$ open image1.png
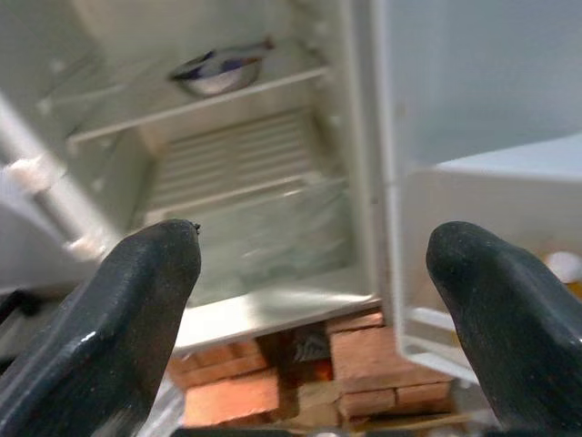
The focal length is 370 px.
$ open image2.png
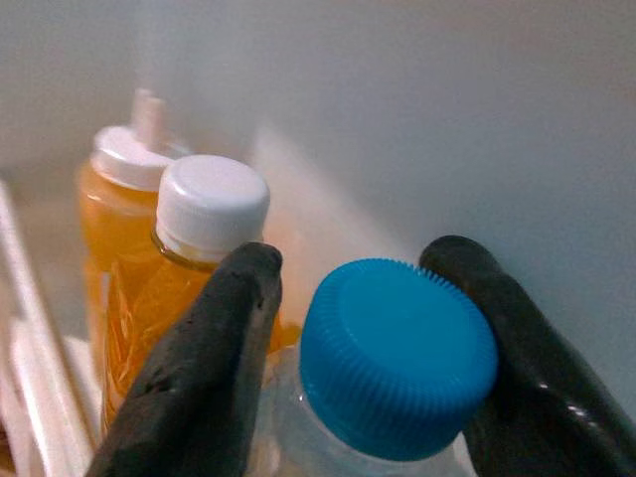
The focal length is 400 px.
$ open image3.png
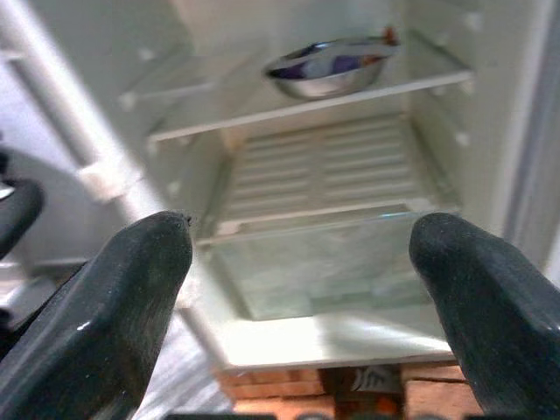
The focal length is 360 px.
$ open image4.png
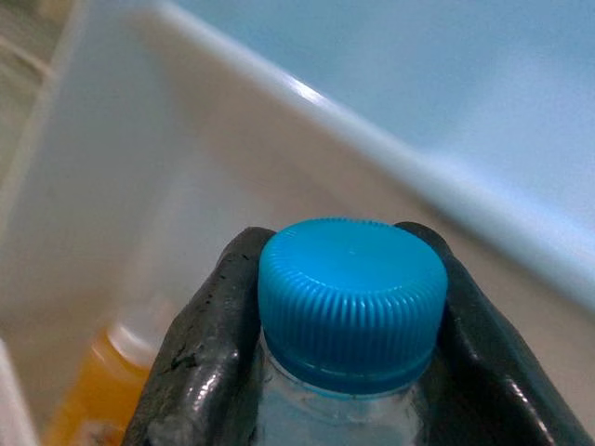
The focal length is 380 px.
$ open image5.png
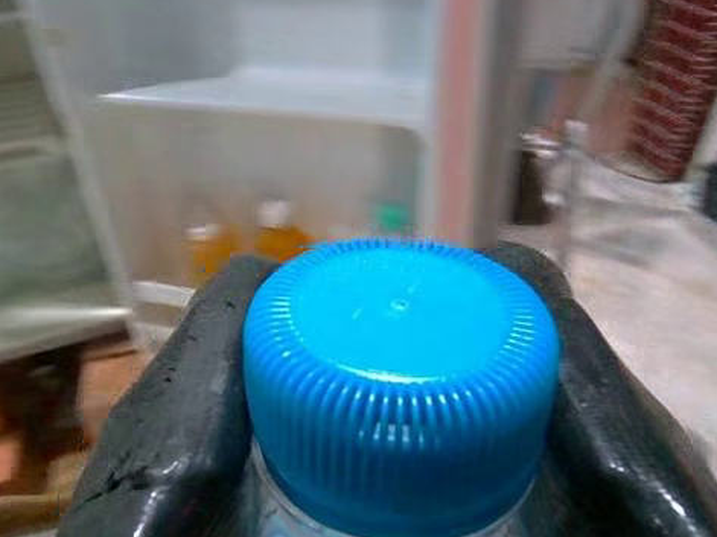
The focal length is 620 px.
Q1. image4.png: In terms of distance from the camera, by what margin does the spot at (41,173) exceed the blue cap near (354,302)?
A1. approximately 148 mm

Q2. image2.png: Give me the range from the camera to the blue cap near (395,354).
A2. approximately 61 mm

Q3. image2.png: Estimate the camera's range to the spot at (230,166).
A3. approximately 120 mm

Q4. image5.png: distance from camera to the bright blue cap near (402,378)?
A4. approximately 59 mm

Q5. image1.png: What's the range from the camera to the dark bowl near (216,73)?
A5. approximately 497 mm

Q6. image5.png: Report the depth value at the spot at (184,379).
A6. approximately 64 mm

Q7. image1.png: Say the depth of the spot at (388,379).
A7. approximately 661 mm

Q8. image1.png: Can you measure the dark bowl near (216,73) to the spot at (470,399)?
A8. approximately 784 mm

